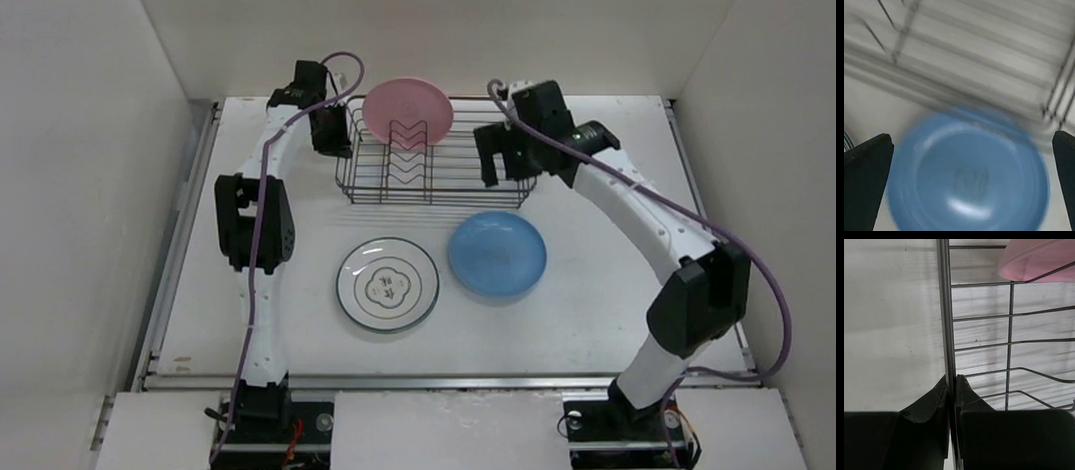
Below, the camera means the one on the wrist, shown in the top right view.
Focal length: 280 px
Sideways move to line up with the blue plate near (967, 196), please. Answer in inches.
left by 0.5 inches
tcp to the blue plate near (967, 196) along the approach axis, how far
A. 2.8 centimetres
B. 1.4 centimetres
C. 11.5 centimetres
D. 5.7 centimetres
D
